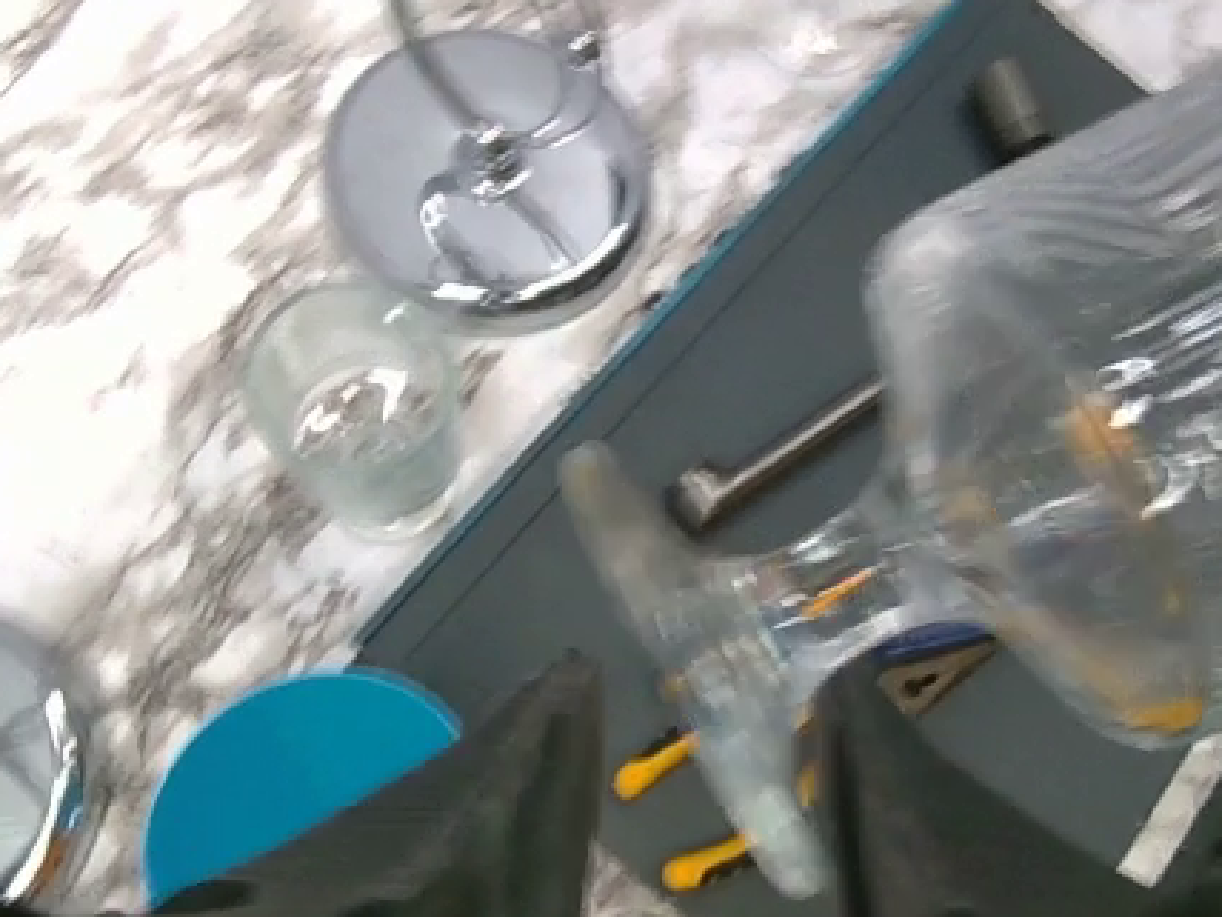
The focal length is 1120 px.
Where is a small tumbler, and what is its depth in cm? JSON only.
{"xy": [349, 372], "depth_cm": 42.6}
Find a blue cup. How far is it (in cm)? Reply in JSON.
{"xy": [309, 744], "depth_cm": 31.7}
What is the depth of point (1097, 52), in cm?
54.7
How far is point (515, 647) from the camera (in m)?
0.426
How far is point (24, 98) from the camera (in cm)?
48.7
